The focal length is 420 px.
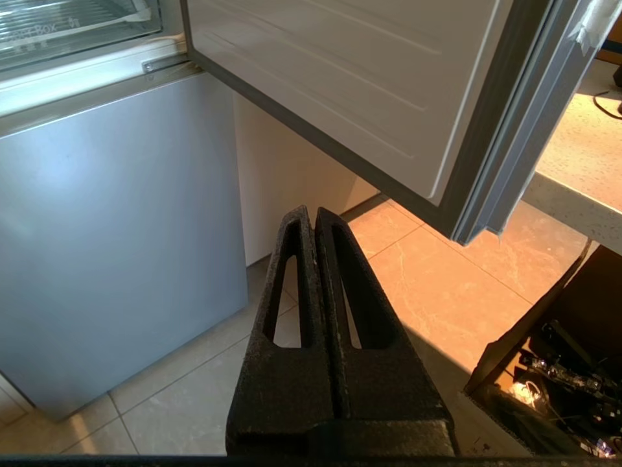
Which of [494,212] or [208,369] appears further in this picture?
[208,369]

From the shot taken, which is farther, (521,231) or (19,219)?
(521,231)

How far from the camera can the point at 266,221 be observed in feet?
4.08

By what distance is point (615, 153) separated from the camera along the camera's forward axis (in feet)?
1.60

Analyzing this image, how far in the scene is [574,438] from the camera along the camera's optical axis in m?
1.09

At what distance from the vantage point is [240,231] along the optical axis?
3.503ft

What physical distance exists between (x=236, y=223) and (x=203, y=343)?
42.2 centimetres

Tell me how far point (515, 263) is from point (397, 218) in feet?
1.40

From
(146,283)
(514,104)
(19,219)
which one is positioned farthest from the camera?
(146,283)

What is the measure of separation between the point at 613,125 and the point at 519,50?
0.994 feet

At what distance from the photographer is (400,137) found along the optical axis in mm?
438

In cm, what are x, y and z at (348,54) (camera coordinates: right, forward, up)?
(3.8, 44.1, 18.6)

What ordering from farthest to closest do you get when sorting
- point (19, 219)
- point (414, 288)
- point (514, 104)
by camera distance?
point (414, 288) → point (19, 219) → point (514, 104)

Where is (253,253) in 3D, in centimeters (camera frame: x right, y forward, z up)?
(-18.2, 130.1, -6.4)

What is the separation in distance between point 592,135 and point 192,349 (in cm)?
107.7

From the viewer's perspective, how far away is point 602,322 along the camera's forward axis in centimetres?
113.1

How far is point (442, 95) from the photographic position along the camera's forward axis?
0.38m

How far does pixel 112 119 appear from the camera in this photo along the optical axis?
674mm

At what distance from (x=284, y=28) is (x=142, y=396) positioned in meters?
1.02

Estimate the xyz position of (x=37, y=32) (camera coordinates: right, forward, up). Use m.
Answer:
(-0.440, 0.635, 0.323)

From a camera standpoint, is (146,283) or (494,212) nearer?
(494,212)

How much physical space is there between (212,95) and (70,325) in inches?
22.63

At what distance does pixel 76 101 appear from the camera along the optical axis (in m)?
0.65
